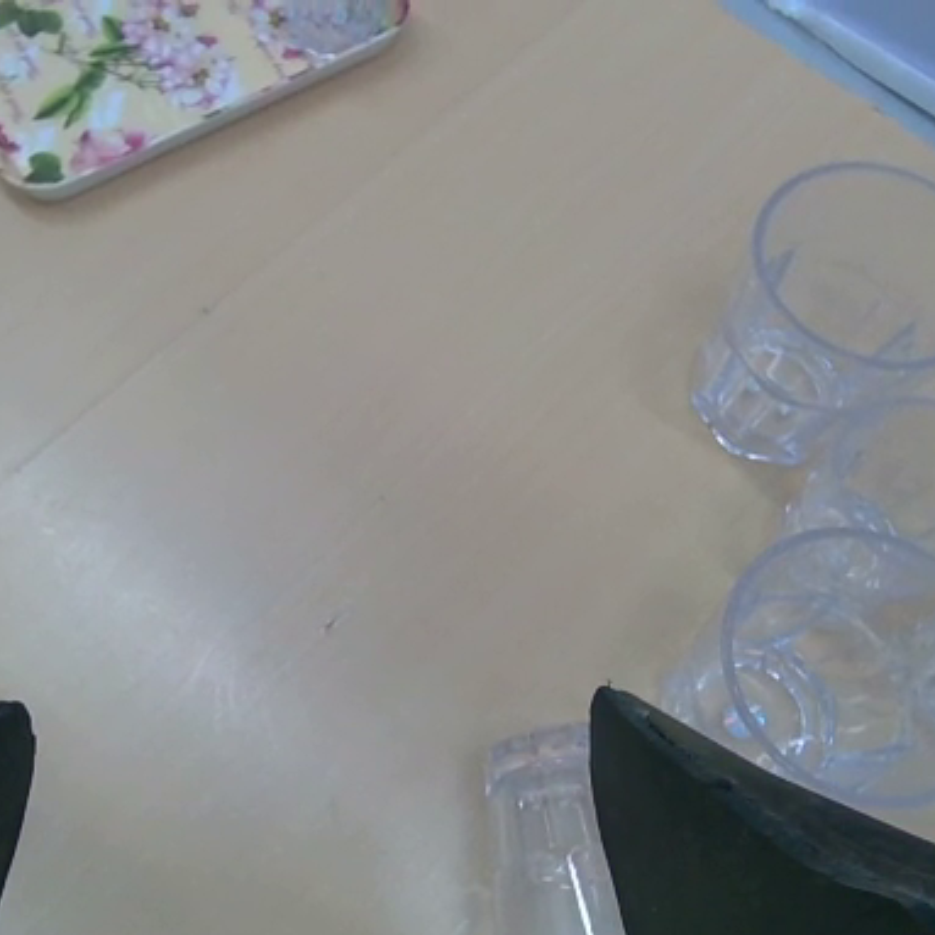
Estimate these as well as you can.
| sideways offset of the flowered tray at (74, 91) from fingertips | Left by 12 centimeters. |
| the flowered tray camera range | 45 centimeters. |
